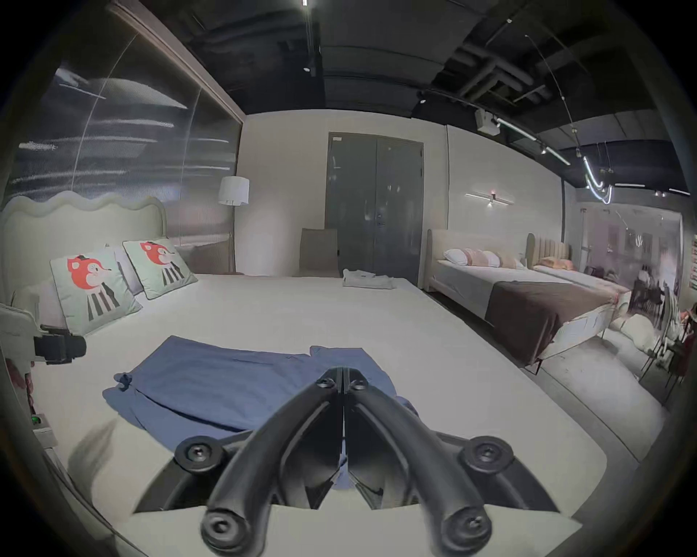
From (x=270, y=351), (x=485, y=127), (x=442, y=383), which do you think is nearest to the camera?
(x=442, y=383)

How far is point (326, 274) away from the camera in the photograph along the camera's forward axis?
1.951 metres

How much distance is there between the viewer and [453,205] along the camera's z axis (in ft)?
9.382

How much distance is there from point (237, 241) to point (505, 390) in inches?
126.26

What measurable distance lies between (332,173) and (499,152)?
316.6 cm

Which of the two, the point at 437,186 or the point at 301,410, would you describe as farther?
the point at 437,186

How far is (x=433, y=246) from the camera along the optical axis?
9.167ft

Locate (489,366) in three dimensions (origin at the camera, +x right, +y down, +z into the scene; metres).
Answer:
(0.382, 0.234, 0.442)

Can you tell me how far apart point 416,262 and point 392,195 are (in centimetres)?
107.0

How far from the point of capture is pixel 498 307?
4.722ft

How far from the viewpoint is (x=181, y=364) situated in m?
0.373

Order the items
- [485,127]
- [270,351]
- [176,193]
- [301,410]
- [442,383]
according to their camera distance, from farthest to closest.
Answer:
[485,127] → [176,193] → [270,351] → [442,383] → [301,410]

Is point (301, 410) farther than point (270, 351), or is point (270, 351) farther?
point (270, 351)

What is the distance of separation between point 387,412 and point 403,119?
12.034 feet

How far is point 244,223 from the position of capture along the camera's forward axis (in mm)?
2683

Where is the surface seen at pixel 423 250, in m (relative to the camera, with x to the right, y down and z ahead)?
(1.163, -0.447, 3.038)

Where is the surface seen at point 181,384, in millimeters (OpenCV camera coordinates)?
(-361, 228, 311)

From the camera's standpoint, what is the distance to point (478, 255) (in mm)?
2517

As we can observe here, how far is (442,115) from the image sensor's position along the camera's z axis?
2.528 meters

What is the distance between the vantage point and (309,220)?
2.800 m

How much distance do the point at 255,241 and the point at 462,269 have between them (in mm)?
2749

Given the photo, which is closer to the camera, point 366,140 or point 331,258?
point 331,258

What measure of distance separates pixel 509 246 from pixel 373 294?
11.535ft
